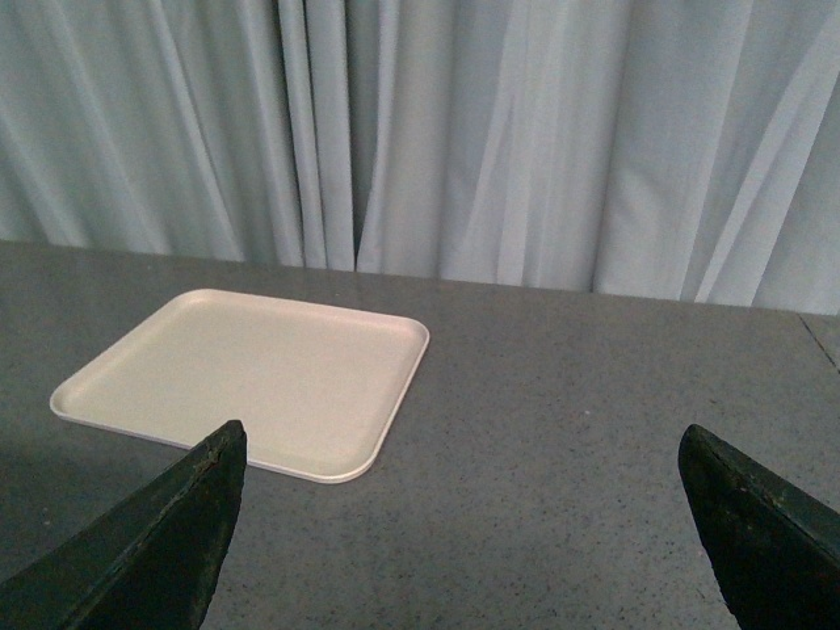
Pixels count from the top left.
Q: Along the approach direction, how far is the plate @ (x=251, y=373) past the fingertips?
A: About 0.337 meters
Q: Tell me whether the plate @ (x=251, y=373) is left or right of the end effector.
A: Left
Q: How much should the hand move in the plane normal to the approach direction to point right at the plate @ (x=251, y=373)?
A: 0.173 meters left, then 0.228 meters down
